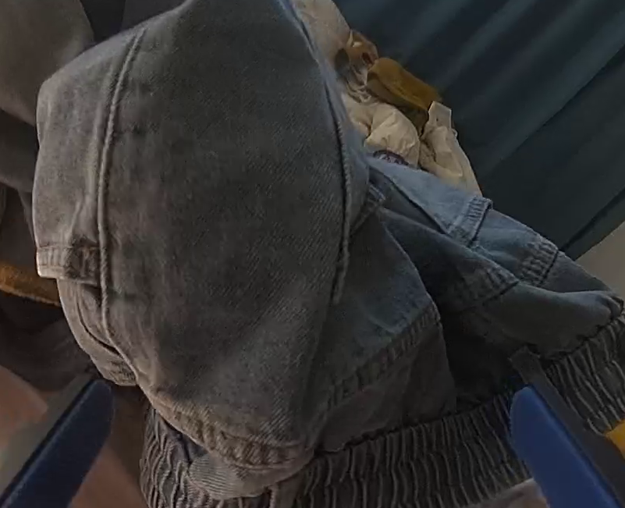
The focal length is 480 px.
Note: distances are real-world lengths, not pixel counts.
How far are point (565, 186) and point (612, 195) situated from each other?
0.265 m

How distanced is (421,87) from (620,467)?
125.2 cm

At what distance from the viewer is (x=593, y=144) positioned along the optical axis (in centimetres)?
158.6

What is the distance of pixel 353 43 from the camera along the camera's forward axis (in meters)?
1.249

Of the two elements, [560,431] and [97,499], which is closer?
[560,431]

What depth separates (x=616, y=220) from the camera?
5.832 feet

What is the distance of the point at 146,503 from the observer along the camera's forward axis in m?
0.203

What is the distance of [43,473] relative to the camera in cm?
7.6

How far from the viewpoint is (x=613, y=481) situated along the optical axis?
68 millimetres

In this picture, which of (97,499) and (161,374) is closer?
(161,374)

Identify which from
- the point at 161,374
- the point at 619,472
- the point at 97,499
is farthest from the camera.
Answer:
the point at 97,499

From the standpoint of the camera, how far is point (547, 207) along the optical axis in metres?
1.764

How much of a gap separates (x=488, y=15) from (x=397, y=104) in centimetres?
58.6

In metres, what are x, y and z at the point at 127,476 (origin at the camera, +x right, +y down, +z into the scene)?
(-0.091, 0.110, 0.207)

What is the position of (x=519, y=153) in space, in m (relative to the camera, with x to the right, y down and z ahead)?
(0.755, -0.364, 1.615)

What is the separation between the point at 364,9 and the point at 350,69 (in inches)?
12.48

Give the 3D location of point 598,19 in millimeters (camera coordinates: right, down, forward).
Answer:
(990, -803, 1299)

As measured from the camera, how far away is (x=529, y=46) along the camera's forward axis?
4.526 feet

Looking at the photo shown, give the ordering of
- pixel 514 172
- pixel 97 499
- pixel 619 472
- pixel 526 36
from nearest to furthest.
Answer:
1. pixel 619 472
2. pixel 97 499
3. pixel 526 36
4. pixel 514 172

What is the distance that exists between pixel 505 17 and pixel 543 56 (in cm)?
20.3

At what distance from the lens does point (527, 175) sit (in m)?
1.672

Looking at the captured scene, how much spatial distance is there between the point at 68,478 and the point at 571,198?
1.998 m

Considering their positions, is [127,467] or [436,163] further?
[436,163]
